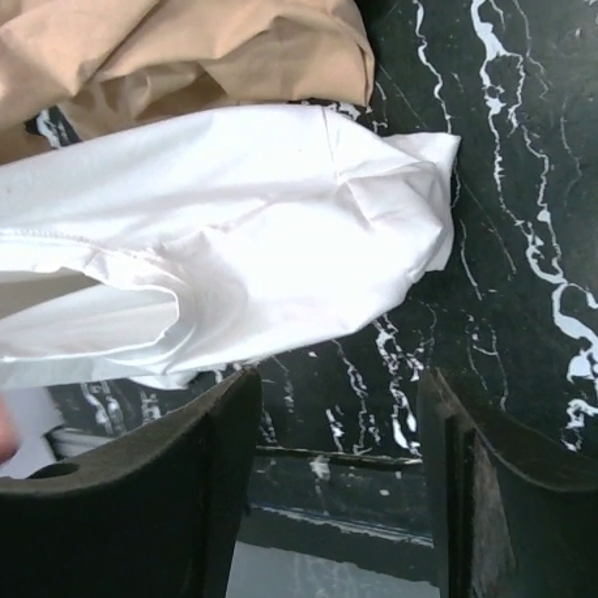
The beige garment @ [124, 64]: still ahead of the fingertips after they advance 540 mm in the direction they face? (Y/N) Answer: N.
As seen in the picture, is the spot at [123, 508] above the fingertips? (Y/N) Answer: N.
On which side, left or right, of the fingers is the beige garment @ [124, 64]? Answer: Left.
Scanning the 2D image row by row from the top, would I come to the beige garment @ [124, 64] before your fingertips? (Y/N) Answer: Y.
